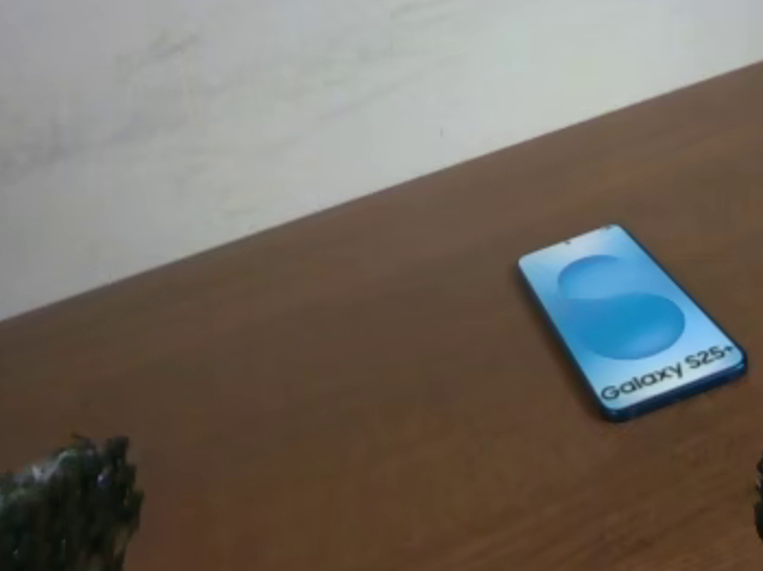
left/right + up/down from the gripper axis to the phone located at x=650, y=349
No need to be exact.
The gripper should go 10 cm to the right and 14 cm down.

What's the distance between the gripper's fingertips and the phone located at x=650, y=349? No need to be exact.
Around 28 cm, I'd say.

